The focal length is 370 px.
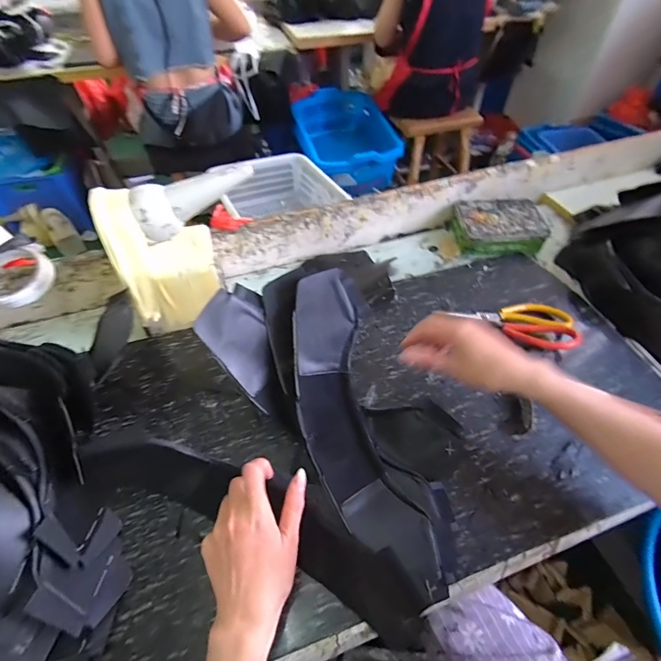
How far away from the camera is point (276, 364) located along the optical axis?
0.434m

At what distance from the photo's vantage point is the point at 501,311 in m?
0.574

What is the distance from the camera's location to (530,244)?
0.688 meters

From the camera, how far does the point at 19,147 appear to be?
1748mm

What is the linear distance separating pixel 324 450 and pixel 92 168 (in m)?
2.435

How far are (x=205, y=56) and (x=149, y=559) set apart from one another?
1578 millimetres

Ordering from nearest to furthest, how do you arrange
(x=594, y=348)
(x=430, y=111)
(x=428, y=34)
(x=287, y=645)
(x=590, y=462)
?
(x=287, y=645) < (x=590, y=462) < (x=594, y=348) < (x=428, y=34) < (x=430, y=111)

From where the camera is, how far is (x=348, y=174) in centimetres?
171.7

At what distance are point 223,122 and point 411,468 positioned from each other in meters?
1.547

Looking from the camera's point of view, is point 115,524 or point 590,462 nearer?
point 115,524

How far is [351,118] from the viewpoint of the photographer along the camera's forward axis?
6.610ft

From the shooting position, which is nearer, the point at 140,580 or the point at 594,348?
the point at 140,580

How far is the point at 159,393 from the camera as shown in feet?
1.619

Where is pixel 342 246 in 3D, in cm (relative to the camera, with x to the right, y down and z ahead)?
(2.3, -16.1, 71.6)

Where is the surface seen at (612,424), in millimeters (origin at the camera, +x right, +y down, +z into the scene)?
(266, 89, 353)

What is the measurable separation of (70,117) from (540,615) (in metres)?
2.447

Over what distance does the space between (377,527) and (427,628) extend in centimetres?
20.4

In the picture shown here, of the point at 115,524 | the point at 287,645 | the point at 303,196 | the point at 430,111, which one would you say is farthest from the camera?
the point at 430,111

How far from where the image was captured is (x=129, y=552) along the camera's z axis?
0.384 m

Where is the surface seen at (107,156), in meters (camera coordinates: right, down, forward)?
(-1.230, -0.960, 2.061)

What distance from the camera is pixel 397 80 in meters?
1.734

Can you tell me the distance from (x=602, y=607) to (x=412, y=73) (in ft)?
6.654

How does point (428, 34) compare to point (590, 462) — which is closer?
point (590, 462)
